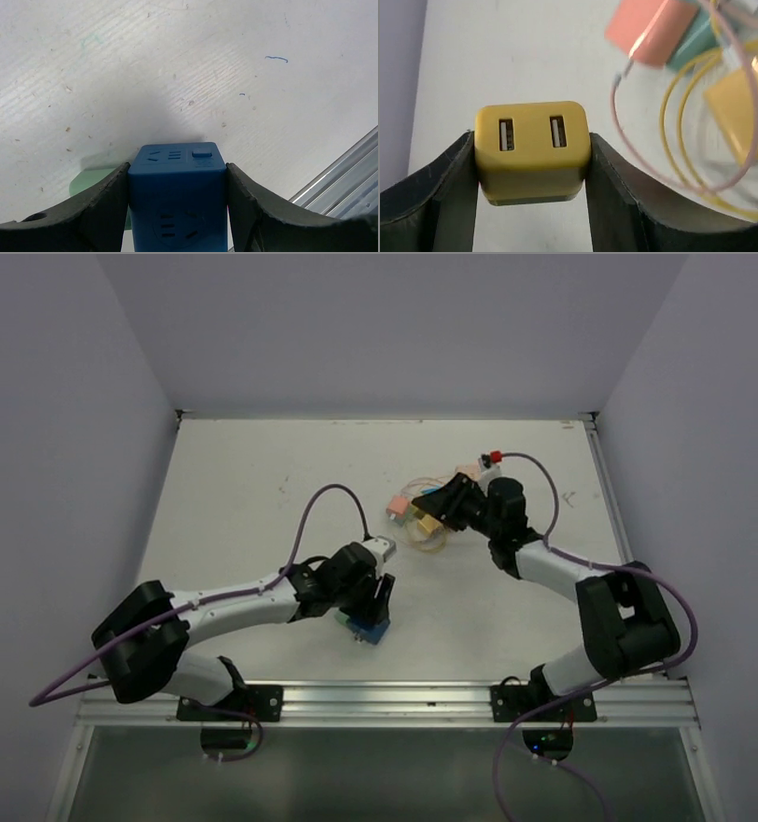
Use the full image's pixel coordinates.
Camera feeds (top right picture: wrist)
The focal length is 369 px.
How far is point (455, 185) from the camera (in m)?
0.10
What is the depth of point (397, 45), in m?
0.73
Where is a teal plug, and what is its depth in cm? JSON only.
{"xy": [695, 46], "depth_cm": 21.8}
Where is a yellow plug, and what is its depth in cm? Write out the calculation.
Pixel: (531, 144)
Edge pixels: (475, 157), (591, 149)
Size in pixels = sqrt((591 - 475)^2 + (157 - 149)^2) = 116 px
Physical size: about 3.9 cm
Distance = focal length * physical size / size in pixels = 369 * 3.9 / 116 = 12.4 cm
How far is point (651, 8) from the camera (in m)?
0.21
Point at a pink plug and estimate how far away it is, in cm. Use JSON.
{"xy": [646, 18], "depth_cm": 21.0}
